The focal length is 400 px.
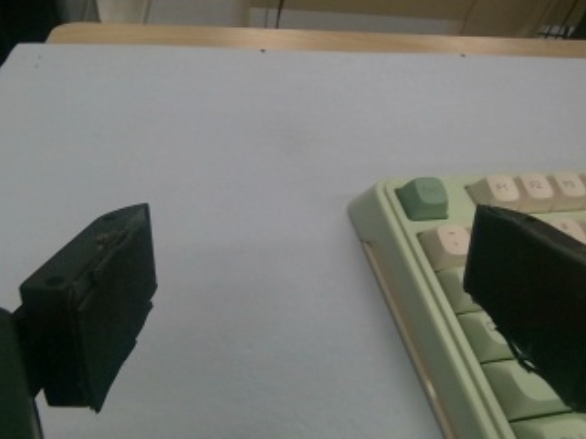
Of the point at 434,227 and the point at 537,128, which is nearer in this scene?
the point at 434,227

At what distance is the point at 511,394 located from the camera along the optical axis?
13.0 cm

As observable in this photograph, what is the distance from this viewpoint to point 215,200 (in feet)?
0.694

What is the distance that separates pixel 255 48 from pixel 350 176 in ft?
0.697

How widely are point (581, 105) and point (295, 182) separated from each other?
0.933 feet

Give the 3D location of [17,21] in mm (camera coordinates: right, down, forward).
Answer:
(-723, -522, 985)

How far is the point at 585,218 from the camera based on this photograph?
187 millimetres

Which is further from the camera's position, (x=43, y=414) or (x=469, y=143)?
(x=469, y=143)

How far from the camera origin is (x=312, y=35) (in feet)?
1.438

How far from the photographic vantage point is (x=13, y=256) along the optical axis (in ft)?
0.550

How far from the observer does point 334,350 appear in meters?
0.162

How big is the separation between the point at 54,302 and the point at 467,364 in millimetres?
131

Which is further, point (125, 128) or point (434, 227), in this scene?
point (125, 128)

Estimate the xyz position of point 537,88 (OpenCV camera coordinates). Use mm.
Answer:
(216, -116, 364)

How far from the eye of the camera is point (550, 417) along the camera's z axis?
128 millimetres

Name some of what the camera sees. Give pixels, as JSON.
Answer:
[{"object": "keyboard", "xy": [467, 302]}]

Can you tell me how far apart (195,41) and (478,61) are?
0.276 metres

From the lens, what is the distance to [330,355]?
16.0 cm
